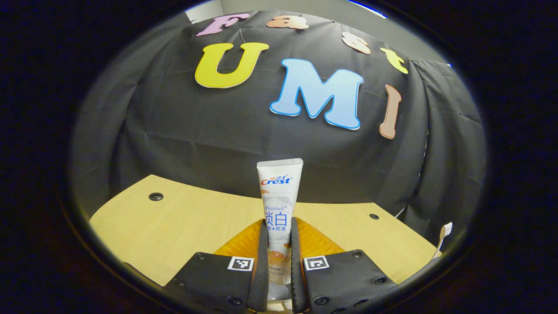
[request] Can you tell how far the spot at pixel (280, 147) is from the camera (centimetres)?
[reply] 50.2 centimetres
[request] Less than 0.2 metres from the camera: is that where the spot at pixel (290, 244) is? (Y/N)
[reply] Y
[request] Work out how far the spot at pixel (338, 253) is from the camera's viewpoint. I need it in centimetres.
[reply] 6.0 centimetres
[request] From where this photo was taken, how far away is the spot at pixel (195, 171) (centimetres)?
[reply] 48.2 centimetres
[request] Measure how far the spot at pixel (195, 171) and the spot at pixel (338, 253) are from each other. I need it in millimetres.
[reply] 558 millimetres
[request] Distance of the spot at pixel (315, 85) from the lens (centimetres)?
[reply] 44.2 centimetres
